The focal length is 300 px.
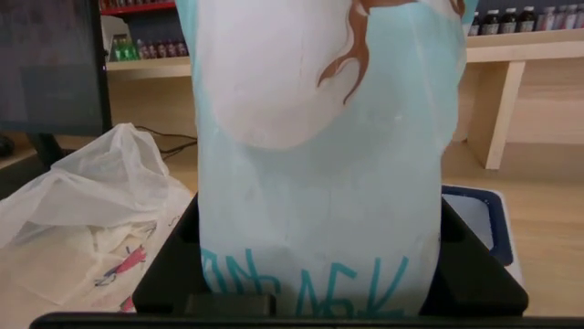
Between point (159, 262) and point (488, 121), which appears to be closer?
point (159, 262)

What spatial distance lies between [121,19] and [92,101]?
2212 millimetres

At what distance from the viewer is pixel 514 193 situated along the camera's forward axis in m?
0.399

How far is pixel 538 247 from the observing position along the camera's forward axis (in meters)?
0.314

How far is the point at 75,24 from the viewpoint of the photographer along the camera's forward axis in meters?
0.408

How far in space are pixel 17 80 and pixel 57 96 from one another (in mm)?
93

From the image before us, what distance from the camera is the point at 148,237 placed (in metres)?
0.377

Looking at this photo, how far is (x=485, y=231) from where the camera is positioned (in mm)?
253

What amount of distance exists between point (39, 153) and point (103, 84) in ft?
0.989

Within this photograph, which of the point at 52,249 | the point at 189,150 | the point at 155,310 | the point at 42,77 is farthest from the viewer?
the point at 189,150

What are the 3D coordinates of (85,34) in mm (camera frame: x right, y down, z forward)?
(-281, -178, 405)

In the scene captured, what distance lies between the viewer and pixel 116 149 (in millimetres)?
412

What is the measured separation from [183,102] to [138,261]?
407mm

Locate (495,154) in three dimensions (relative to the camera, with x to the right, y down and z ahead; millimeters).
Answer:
(304, -15, 446)

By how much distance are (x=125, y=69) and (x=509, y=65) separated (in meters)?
0.618

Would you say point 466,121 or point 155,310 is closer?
point 155,310

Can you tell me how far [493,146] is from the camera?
17.36 inches

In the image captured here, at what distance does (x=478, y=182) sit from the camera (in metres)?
0.429

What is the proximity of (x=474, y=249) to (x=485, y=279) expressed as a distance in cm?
1.1

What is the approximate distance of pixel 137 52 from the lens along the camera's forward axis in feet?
7.096

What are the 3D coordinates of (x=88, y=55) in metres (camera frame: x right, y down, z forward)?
(-0.281, -0.152, 0.411)

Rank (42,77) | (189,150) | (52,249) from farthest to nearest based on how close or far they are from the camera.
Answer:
1. (189,150)
2. (42,77)
3. (52,249)
